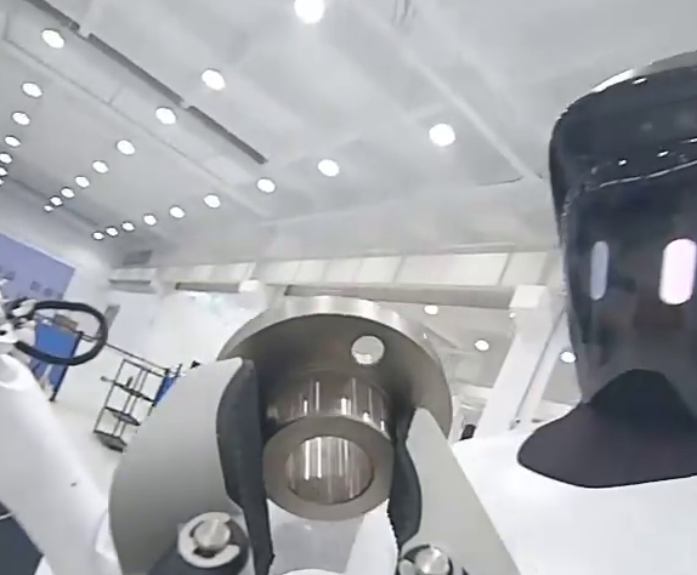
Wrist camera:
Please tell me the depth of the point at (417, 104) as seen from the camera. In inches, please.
I'd say 237.3 in.
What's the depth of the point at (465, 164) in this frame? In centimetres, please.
About 647.7 cm.
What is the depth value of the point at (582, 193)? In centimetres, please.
It's roughly 40.8 cm from the lens.
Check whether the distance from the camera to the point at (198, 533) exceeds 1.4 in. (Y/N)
Y
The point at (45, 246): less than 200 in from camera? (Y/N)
N
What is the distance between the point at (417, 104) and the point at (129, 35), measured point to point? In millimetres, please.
My estimate is 3185 mm.
